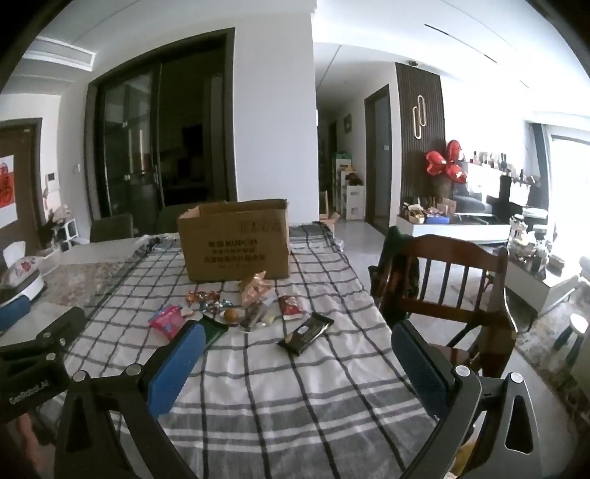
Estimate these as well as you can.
Operator: At what distance from the camera does the point at (360, 182) appear?
Robot: 3.74 metres.
Operator: The point at (243, 137): less than 0.7 metres from camera? Return a boolean.
Robot: False
Operator: how far away is the point at (384, 190) from the camera in this shot
Robot: 3.00 metres.
Operator: Seen from the camera, which is farther off, the point at (323, 325) or the point at (329, 148)?
Robot: The point at (329, 148).
Operator: How far into the scene is the point at (309, 73), counting from the camera?
Robot: 1.28 metres.
Operator: What's the depth of the point at (289, 160) in this frame?
Robot: 1.53 metres.
Operator: What is the true 3D distance from the point at (329, 148) to the point at (384, 190)?
Robot: 2.16 metres.
